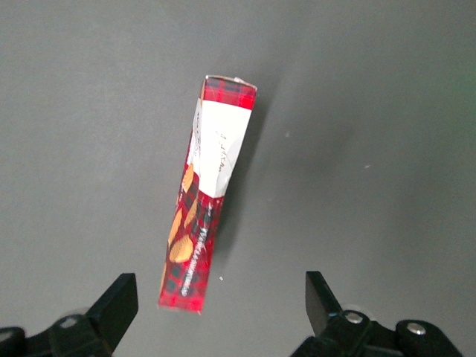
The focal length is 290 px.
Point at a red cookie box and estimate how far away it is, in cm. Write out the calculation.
Location: (205, 201)
Edges: (173, 308), (231, 78)
Apparent span = √((231 − 173)² + (308 − 78)²) = 237 px
Physical span ≈ 20.8 cm
Depth = focal length × physical span / apparent span = 290 × 20.8 / 237 = 25.5 cm
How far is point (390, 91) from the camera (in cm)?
35.1
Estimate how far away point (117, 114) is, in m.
0.32
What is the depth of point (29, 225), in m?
0.34
